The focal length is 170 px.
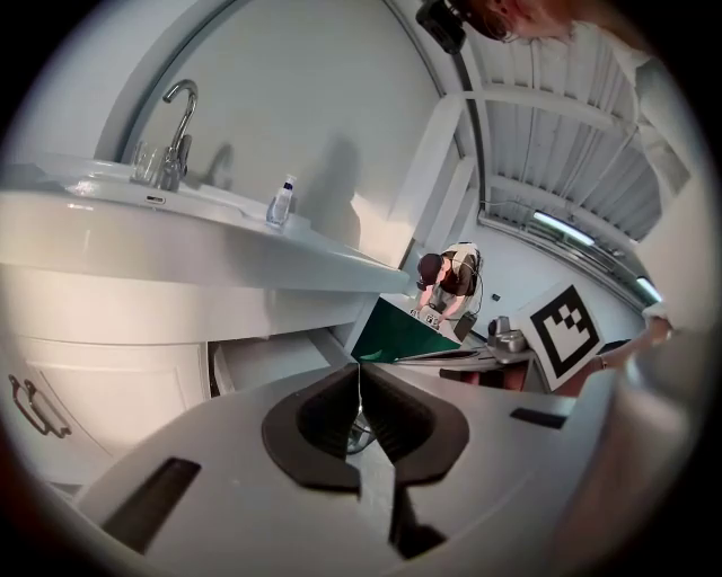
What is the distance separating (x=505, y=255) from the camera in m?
3.001

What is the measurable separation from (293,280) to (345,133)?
3.071ft

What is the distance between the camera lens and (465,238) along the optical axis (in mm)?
2919

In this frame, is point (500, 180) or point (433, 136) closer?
point (433, 136)

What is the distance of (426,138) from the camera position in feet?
3.641

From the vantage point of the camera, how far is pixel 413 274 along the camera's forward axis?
213.3 centimetres

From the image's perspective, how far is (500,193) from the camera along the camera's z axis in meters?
2.313

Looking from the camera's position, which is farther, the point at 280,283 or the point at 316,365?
the point at 316,365

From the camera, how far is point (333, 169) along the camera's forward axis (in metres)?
0.762

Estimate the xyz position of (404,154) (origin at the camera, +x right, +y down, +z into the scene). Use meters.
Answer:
(0.330, -0.985, 1.065)

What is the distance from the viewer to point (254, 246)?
0.411 feet

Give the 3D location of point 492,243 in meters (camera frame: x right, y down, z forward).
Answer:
(2.919, -0.933, 3.149)

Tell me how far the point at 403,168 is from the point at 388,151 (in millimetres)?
230

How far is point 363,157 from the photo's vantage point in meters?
0.846

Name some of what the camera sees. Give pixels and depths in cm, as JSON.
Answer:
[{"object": "drawer", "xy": [265, 366], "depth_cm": 28.0}]

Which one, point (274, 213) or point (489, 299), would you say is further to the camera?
point (489, 299)

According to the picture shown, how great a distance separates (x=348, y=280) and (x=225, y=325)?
0.547ft

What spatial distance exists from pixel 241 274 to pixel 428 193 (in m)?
1.509
